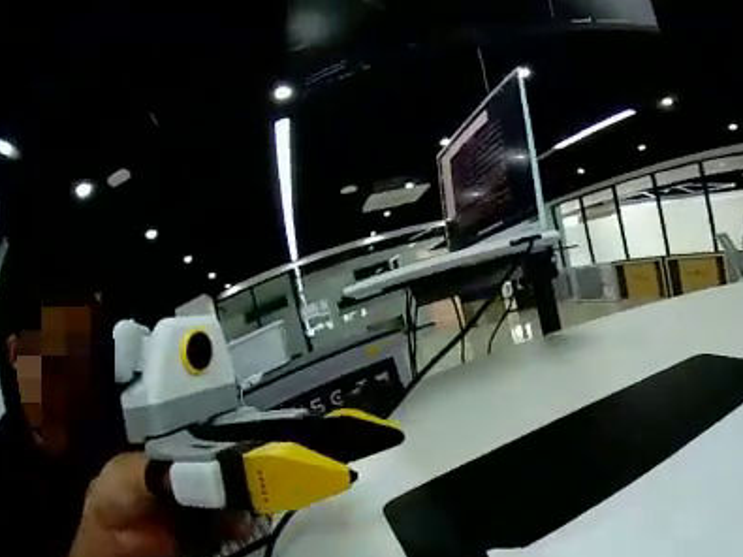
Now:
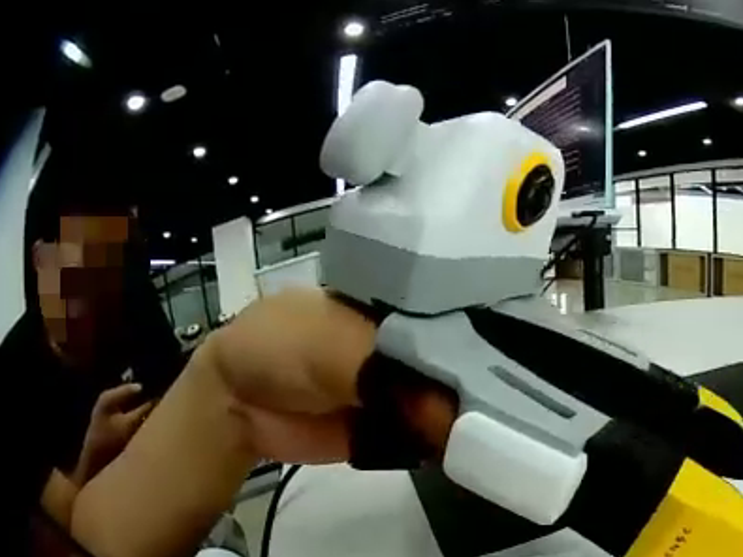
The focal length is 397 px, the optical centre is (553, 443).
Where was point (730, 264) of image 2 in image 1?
[685, 263]
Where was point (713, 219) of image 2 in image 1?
[661, 222]
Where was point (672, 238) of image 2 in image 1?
[624, 248]
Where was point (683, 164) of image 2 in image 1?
[623, 174]
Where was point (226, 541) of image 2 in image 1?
out of view
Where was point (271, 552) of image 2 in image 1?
out of view
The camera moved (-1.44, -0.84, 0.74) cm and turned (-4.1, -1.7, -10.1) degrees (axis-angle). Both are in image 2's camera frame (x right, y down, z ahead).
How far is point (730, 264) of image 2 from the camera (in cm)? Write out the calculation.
Same point in image 1: (685, 263)
Lens distortion: too large to triangulate
Depth ≈ 486.2 cm
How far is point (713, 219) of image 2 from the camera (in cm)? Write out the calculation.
Same point in image 1: (661, 222)
Lens distortion: too large to triangulate
Depth ≈ 481.0 cm
